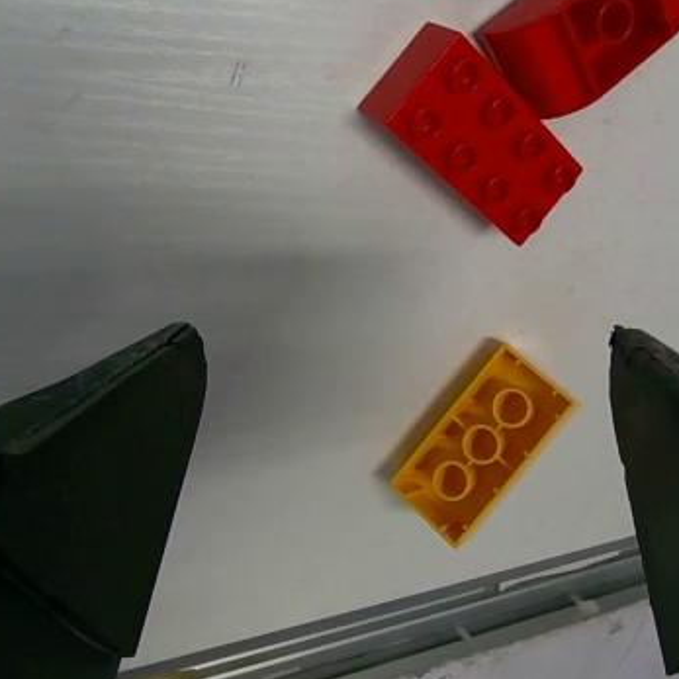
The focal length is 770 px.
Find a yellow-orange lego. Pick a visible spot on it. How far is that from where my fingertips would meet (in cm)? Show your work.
Where the fingertips would meet: at (403, 344), depth ≈ 14.9 cm
Yellow-orange lego: at (509, 407), depth ≈ 26.5 cm
Forward = object depth − fingertip depth = 26.5 − 14.9 = 11.6 cm
Right of the fingertips ≈ 3.2 cm
Down from the fingertips ≈ 3.5 cm
Total distance = √(forward² + right² + down²) = √(11.6² + 3.2² + 3.5²) = 12.5 cm
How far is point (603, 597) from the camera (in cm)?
37.8
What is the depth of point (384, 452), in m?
0.272
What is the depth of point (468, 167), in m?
0.214
